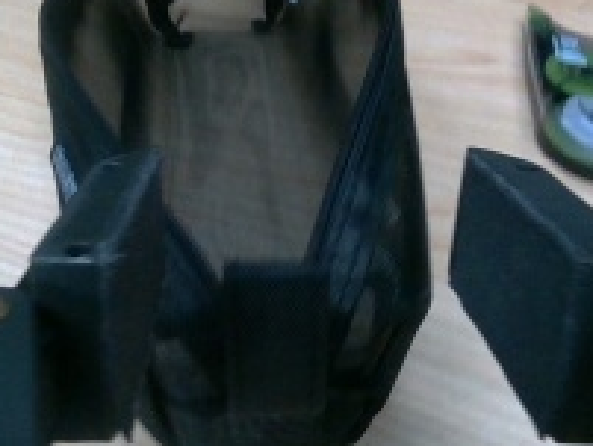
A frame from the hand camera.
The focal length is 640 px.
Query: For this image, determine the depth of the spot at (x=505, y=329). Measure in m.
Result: 0.092 m or so.
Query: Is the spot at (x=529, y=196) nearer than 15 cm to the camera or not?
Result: yep
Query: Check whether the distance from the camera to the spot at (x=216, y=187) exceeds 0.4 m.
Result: nope
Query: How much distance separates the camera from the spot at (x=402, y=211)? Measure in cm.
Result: The camera is 14.7 cm from the spot at (x=402, y=211).
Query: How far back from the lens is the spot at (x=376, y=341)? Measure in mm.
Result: That's 145 mm.
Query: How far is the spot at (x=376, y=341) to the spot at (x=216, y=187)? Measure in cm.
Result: It comes to 10.6 cm.
